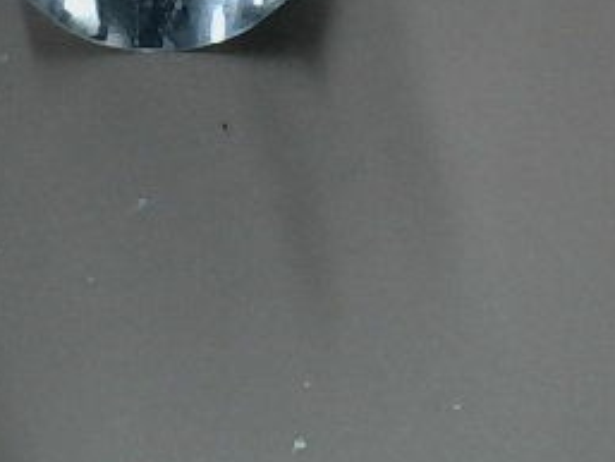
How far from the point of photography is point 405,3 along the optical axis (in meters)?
0.28

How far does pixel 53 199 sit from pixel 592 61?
0.13 metres

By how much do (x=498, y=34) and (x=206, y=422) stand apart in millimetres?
117

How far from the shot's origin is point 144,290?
0.27m

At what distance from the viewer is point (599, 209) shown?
283mm

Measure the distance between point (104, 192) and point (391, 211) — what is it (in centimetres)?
7.0

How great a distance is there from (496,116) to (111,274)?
0.330 feet

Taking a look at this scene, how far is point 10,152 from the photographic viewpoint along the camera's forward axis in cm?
26.2

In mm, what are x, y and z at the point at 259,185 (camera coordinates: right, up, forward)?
(-12, 11, 271)

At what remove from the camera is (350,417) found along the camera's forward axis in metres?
0.28

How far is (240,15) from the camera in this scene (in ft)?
0.84

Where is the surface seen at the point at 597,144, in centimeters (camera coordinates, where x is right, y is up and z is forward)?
(6.9, 2.0, 28.3)

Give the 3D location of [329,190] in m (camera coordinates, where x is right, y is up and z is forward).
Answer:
(0.005, 0.010, 0.273)

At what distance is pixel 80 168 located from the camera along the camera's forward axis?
0.27 m

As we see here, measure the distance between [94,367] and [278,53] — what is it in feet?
0.29

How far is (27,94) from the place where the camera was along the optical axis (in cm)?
26.3

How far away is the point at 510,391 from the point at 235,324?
70 mm

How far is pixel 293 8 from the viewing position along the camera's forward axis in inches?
10.67
